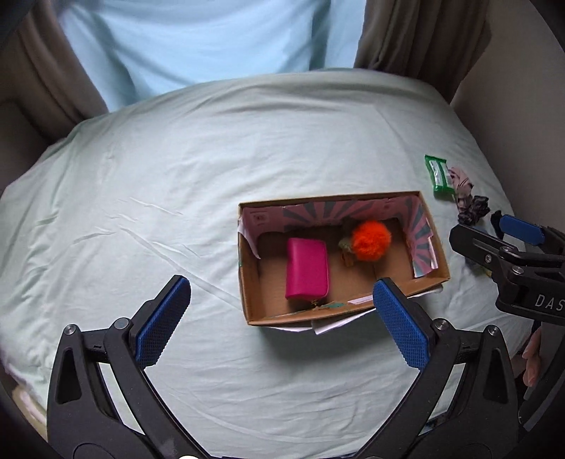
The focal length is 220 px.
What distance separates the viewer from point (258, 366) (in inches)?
11.75

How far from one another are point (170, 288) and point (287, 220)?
27.7 cm

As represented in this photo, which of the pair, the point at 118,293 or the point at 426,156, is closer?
the point at 118,293

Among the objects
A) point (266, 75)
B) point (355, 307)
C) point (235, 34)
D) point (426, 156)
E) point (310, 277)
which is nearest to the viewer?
point (355, 307)

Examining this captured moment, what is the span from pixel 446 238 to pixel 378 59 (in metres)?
0.678

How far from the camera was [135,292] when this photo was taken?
1.128 feet

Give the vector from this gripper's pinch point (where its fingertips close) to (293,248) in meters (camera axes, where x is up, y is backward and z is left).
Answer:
(-0.015, -0.213, -0.018)

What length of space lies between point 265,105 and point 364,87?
0.329 metres

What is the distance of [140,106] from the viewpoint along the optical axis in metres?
0.593

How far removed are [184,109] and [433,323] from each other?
719mm

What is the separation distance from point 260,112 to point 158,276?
0.474 m

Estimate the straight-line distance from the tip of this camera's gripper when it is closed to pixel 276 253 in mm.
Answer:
253

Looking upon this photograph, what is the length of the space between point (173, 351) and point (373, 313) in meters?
0.364

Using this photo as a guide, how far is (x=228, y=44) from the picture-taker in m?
0.656

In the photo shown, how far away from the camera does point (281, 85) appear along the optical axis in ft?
1.814

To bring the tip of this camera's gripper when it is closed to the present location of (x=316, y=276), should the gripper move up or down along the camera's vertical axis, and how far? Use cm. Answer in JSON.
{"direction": "down", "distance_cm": 5.7}

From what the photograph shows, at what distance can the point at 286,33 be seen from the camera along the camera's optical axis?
0.659 metres

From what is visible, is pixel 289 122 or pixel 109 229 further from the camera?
pixel 289 122

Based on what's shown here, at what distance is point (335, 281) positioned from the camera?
36.5cm

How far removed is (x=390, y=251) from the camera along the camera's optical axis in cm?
38.4

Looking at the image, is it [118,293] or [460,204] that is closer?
[118,293]

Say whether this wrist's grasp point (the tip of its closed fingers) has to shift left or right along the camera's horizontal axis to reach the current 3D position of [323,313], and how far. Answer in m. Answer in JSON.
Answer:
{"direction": "right", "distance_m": 0.053}

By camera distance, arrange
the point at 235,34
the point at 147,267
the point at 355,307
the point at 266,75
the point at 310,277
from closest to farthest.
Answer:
the point at 355,307 < the point at 310,277 < the point at 147,267 < the point at 266,75 < the point at 235,34

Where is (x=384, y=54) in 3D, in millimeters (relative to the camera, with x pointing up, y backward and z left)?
(601, -570, -376)

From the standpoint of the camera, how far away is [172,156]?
48.4 cm

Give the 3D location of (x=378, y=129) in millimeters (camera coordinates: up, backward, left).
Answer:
(244, -527, -265)

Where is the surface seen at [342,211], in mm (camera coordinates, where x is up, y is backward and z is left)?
(11, -359, -102)
